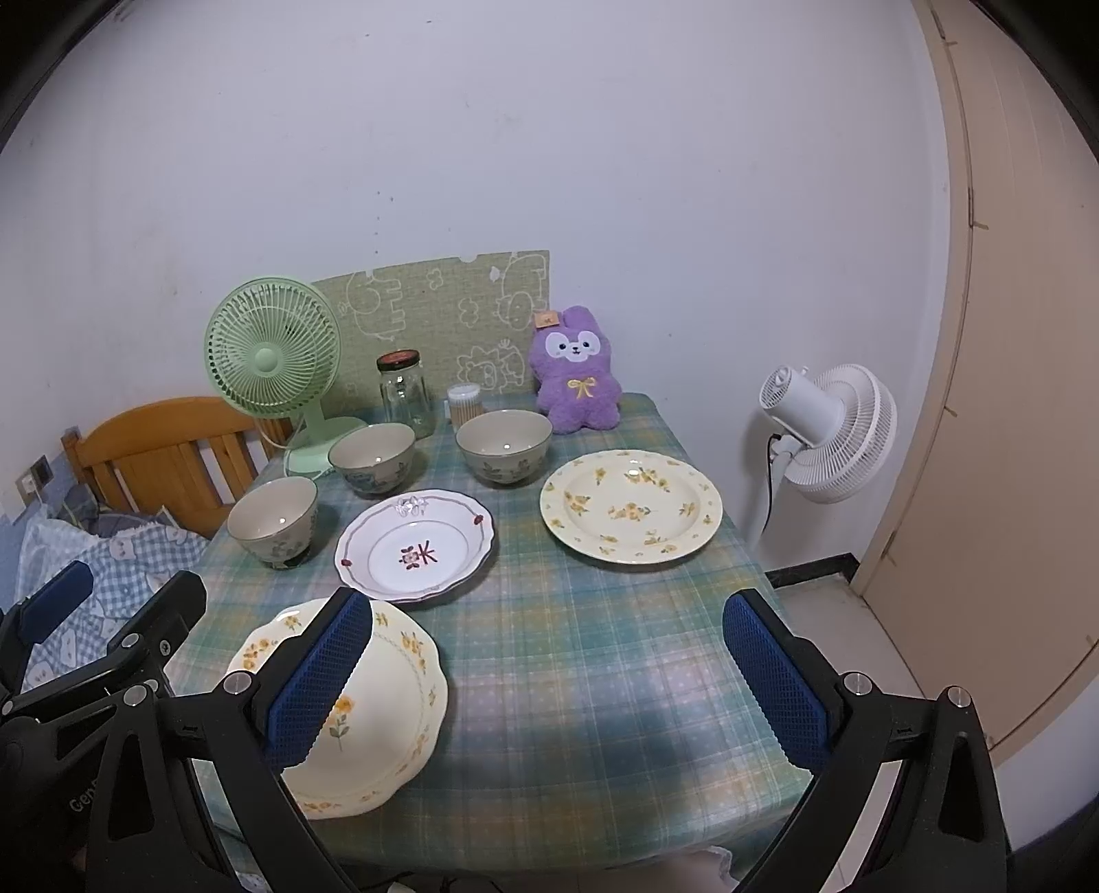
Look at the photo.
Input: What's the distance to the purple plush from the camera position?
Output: 0.657 metres
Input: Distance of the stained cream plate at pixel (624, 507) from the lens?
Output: 0.498 metres
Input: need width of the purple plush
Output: 0.119 metres
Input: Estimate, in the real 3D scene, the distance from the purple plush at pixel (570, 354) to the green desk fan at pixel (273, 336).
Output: 0.450 metres
